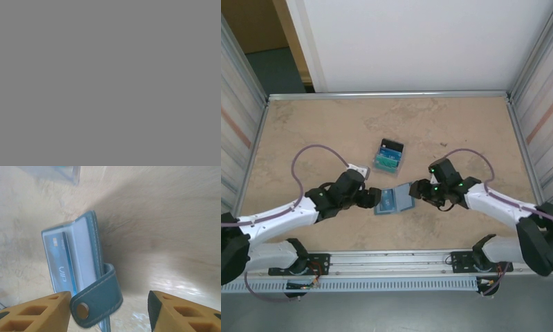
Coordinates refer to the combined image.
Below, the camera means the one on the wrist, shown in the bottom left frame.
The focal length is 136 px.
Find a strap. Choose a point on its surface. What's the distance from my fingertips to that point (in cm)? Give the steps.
Where the fingertips would meet: pixel (110, 297), depth ~ 9.4 cm
Strap: pixel (103, 294), depth ~ 9.3 cm
Ahead = object depth - fingertip depth = 9.3 - 9.4 = -0.1 cm
Right of the fingertips ~ -0.5 cm
Down from the fingertips ~ -0.2 cm
Straight-line distance = sqrt(ahead**2 + right**2 + down**2) = sqrt((-0.1)**2 + (-0.5)**2 + (-0.2)**2) = 0.5 cm
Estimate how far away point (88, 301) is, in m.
0.089
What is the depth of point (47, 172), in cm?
18.0
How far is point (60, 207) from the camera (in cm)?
18.0
